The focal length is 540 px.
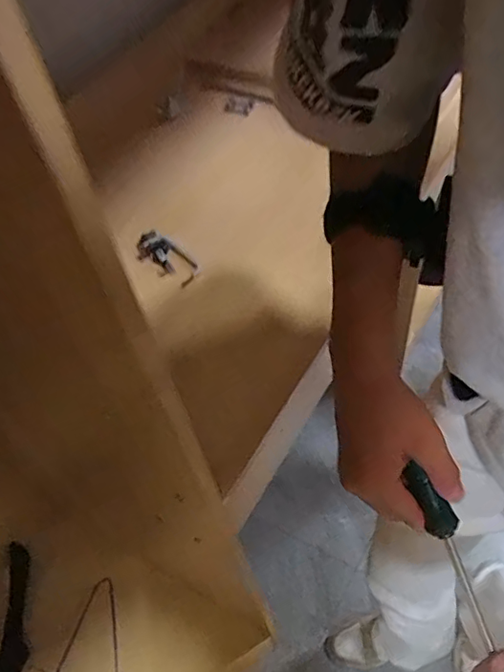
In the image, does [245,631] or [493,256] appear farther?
[245,631]

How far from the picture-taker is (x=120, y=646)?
3.323ft

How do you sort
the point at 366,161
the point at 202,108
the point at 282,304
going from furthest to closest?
the point at 202,108 → the point at 282,304 → the point at 366,161

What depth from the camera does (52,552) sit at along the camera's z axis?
1116 mm

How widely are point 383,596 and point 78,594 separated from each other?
68.1 centimetres

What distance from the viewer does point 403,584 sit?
2.469 feet

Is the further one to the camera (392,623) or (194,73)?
(194,73)

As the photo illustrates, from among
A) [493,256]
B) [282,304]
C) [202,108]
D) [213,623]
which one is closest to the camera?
[493,256]

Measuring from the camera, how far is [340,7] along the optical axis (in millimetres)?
275

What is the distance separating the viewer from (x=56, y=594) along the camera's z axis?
3.619 ft

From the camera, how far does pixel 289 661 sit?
1024mm

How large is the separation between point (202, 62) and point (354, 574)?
1.05 m

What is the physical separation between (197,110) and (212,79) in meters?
0.07

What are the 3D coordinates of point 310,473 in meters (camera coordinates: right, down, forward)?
(0.136, 0.323, 1.208)

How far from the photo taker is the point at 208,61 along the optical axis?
40.19 inches

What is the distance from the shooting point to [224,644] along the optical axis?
103.8 cm

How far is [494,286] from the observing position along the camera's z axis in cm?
29.7

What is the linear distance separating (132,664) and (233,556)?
29.5 cm

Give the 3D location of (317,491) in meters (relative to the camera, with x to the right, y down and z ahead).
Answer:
(0.153, 0.367, 1.210)

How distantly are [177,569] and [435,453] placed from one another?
0.91 meters

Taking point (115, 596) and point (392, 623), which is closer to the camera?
point (392, 623)

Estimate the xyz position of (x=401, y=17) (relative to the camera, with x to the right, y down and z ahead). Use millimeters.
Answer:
(71, -144, 279)

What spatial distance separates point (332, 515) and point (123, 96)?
0.95 m
